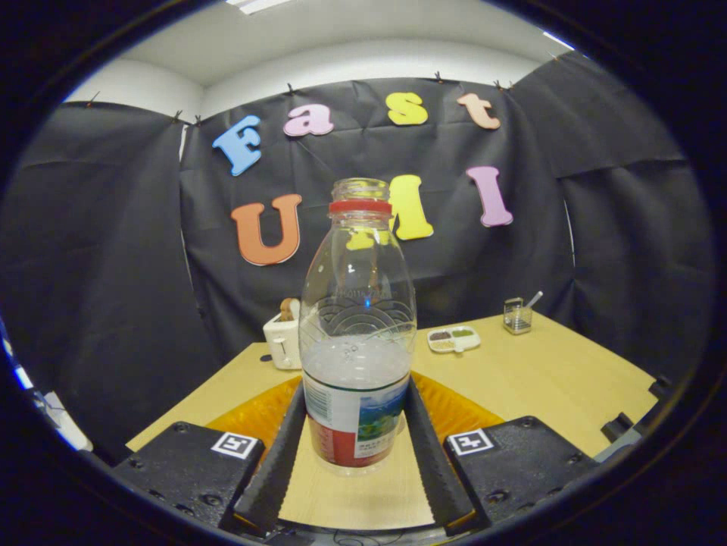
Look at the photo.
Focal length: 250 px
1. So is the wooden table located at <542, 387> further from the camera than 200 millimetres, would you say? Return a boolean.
true
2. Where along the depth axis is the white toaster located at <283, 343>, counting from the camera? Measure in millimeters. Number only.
620
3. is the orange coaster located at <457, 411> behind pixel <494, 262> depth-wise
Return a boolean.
false
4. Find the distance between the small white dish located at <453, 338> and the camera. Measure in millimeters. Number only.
683
